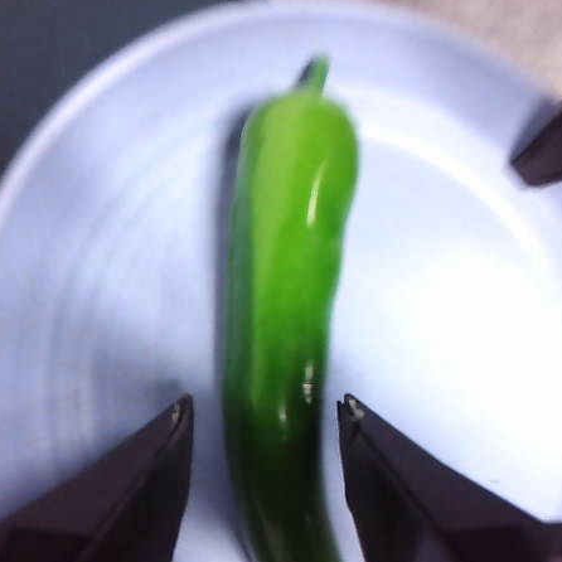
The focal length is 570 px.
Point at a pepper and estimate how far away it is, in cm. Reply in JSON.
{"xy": [291, 313], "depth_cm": 14.3}
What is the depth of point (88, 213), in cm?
15.8
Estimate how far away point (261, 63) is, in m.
0.174
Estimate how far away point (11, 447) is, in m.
0.137
